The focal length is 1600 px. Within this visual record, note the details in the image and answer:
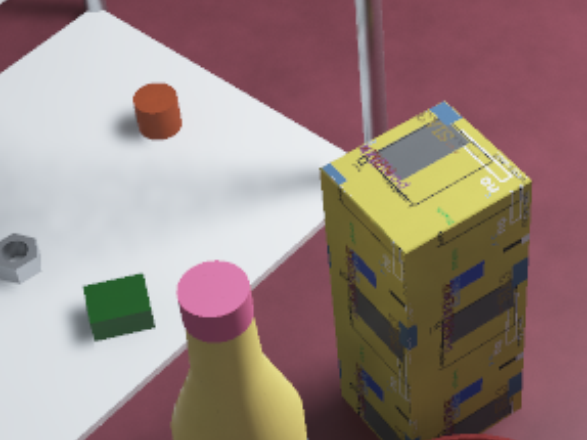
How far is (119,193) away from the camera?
1.010m

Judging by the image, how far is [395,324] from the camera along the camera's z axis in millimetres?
773

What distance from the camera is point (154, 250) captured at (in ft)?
3.201

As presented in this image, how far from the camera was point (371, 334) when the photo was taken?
0.809 m

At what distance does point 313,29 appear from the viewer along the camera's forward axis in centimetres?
110.6

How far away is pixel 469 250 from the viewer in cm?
75.1

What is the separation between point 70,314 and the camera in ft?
3.110
